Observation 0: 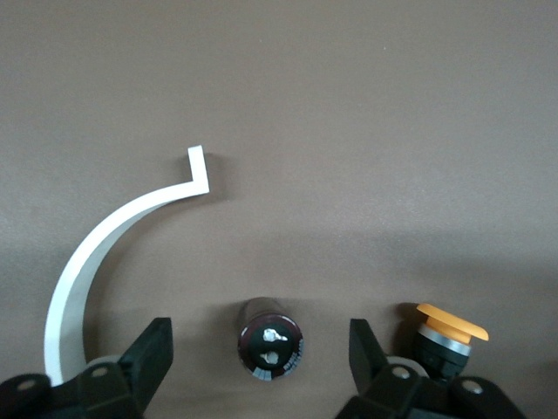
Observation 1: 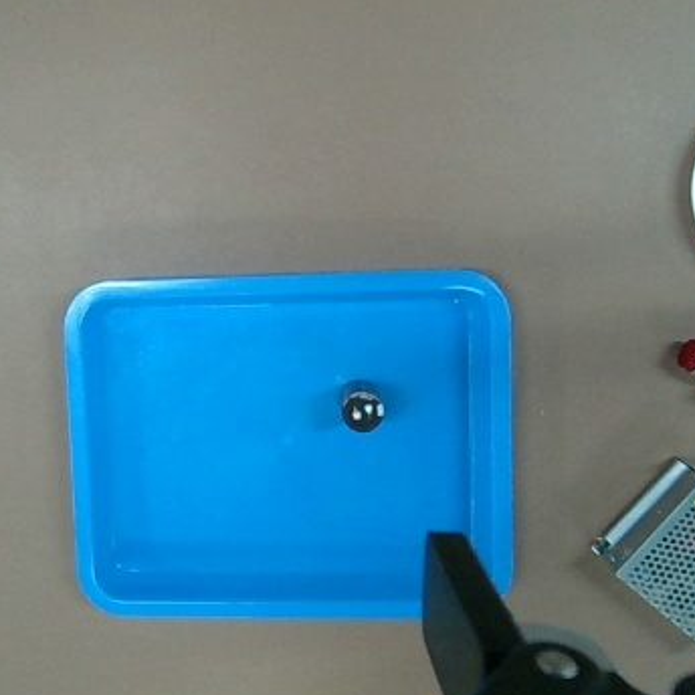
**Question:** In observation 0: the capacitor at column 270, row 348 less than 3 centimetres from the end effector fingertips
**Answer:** Yes.

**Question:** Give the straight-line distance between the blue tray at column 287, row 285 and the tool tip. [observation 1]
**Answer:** Around 43.7 centimetres.

